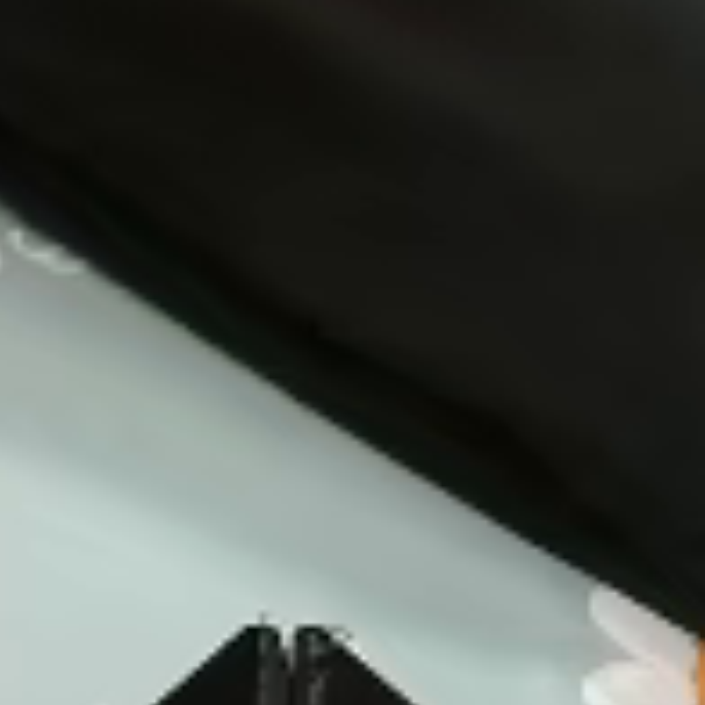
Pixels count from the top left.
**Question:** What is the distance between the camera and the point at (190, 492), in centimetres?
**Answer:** The camera is 35.4 centimetres from the point at (190, 492).

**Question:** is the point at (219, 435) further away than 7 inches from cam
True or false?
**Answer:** true

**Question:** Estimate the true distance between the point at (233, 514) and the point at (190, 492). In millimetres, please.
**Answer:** It comes to 11 millimetres.

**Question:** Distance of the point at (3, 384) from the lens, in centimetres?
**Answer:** Roughly 33.0 centimetres.

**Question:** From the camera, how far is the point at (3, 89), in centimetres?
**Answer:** Approximately 32.9 centimetres.

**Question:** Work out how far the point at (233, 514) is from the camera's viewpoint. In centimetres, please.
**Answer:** Depth: 36.0 centimetres.

